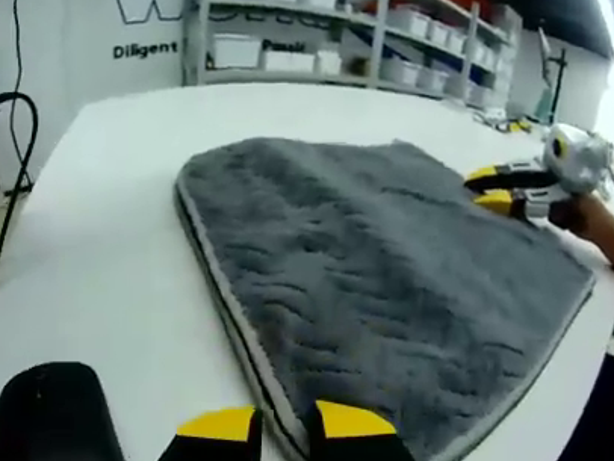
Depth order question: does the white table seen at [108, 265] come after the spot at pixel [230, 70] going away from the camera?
Nope.
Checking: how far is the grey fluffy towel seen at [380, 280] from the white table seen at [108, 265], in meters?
0.18 meters.
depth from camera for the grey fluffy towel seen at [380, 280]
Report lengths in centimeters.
19 centimeters.
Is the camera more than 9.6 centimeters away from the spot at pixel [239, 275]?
Yep.
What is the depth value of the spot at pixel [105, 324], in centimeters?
15 centimeters.
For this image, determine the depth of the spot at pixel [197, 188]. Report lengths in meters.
0.27 meters.
